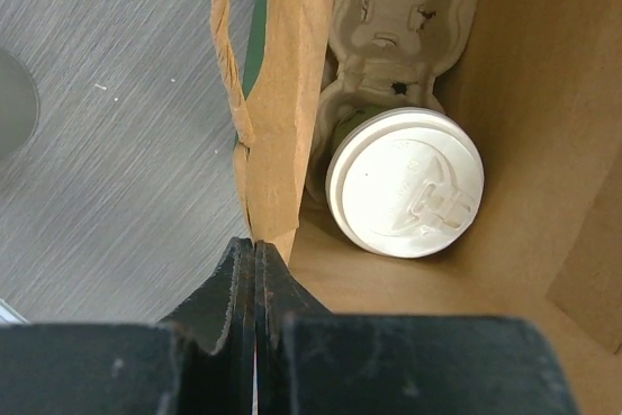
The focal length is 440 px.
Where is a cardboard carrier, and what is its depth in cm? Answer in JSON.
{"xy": [533, 89], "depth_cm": 22.6}
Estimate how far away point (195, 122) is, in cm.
39.6
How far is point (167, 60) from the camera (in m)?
0.386
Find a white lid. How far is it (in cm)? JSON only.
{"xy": [405, 176], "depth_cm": 25.1}
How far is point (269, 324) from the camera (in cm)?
7.8
